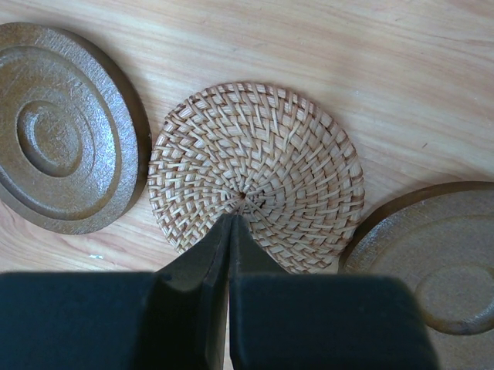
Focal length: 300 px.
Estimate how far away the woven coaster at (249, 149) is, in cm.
14.2
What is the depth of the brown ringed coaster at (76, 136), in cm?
15.8
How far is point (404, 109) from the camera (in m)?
0.123
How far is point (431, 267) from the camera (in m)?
0.135
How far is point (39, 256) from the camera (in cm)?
20.0
